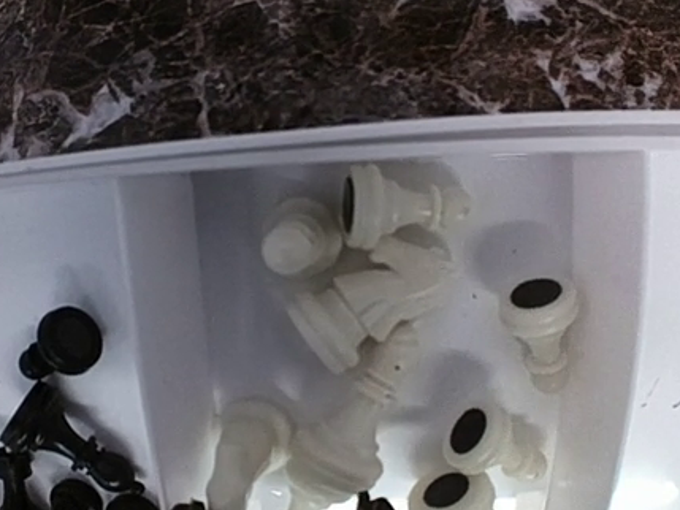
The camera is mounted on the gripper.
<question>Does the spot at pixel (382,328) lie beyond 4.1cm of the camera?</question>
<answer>yes</answer>
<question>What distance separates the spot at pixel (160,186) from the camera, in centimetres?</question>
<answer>10.1cm</answer>
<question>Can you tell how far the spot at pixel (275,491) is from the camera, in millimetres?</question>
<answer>118mm</answer>
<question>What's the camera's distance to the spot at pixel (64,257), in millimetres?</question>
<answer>115mm</answer>
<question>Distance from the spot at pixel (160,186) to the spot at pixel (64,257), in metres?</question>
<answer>0.035m</answer>
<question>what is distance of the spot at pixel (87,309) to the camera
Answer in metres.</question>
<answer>0.116m</answer>
